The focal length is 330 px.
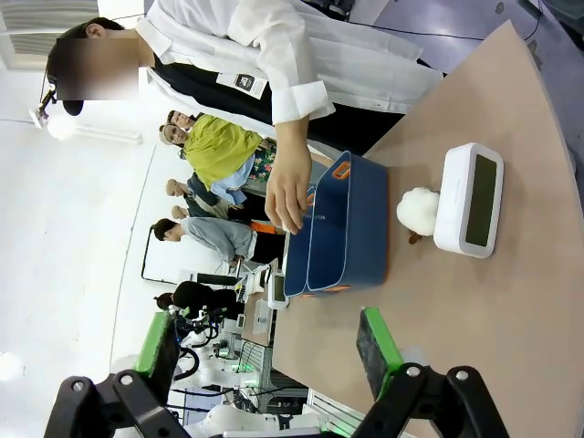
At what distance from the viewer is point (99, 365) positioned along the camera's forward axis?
365.9 centimetres

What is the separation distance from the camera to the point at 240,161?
7.296ft

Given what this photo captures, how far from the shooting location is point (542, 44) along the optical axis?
100.8cm

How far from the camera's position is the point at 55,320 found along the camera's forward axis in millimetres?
3572

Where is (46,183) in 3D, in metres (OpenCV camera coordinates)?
(-3.666, -0.619, 3.927)

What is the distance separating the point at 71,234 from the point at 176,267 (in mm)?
1639

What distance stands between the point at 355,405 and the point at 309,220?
0.508 m

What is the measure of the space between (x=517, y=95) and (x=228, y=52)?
0.514 metres

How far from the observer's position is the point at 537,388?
25.5 centimetres

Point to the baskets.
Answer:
(343, 228)

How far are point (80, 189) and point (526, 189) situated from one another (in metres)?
5.124

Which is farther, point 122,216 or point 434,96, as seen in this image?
point 122,216

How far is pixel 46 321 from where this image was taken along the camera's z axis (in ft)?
11.523

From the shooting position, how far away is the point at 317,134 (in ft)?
2.711

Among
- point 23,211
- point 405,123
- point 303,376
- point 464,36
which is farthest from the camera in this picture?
point 23,211

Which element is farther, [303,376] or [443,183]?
[303,376]

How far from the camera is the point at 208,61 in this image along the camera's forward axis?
23.71 inches

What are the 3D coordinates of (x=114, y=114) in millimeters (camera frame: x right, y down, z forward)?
(-2568, -1601, 4109)
